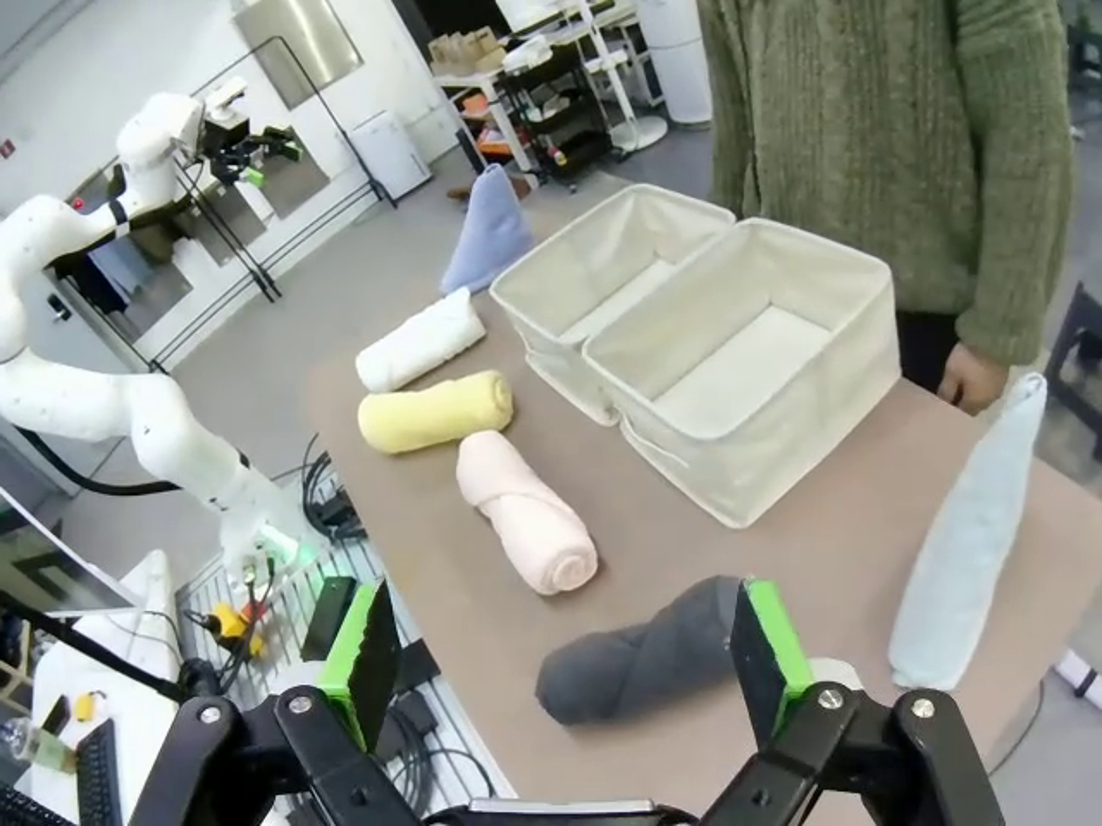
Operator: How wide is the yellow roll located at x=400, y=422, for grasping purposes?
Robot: approximately 2.9 inches
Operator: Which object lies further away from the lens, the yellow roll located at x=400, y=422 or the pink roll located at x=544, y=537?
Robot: the yellow roll
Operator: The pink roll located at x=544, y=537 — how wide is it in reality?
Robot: approximately 2.8 inches
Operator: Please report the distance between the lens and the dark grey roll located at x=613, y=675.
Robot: approximately 19.2 inches
